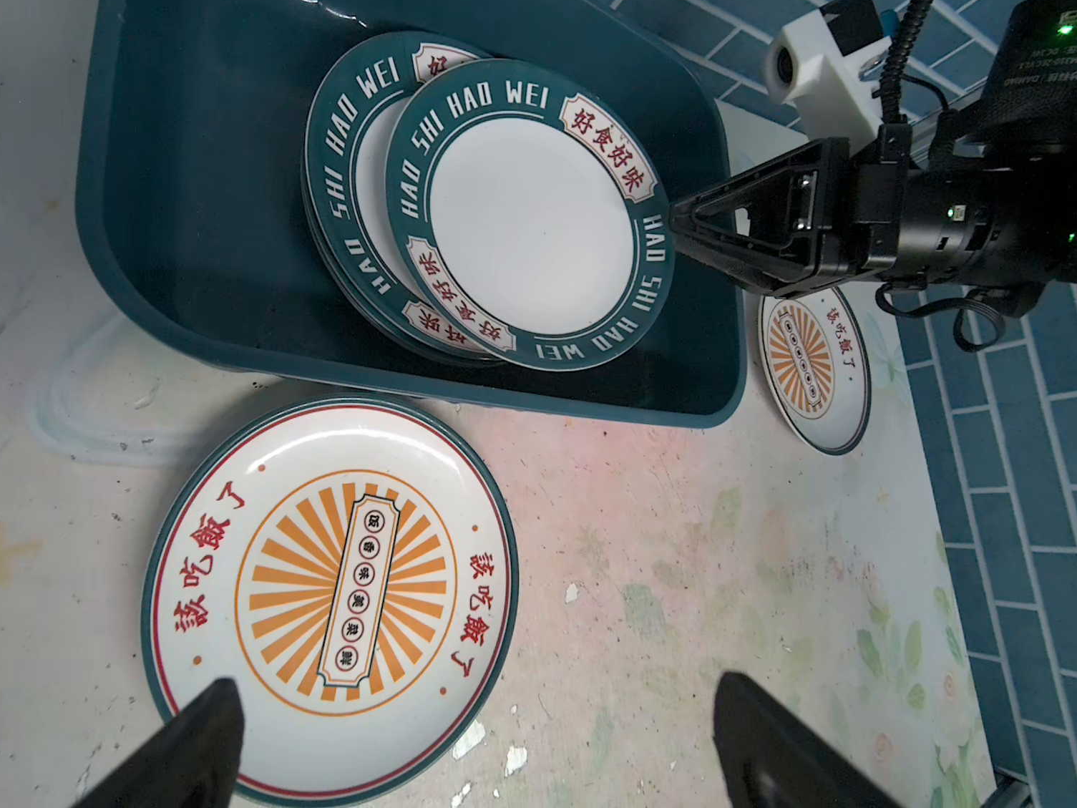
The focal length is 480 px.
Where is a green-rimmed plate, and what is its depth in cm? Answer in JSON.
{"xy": [525, 197], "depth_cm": 29.2}
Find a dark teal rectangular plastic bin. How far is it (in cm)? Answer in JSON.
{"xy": [225, 31], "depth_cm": 26.2}
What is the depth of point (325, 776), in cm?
23.0
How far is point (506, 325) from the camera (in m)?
0.263
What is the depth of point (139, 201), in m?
0.208
